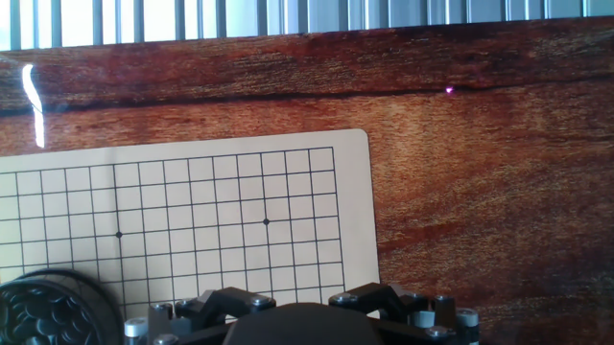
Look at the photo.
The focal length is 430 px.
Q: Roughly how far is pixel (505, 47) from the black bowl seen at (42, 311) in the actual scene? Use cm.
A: 49.2 centimeters
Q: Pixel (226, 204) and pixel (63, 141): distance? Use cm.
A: 16.8 centimeters
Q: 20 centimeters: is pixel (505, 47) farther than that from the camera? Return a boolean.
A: True
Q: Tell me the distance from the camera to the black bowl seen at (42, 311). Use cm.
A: 37.6 centimeters
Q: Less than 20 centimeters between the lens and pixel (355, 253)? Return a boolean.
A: False
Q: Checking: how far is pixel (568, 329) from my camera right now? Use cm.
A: 43.1 centimeters
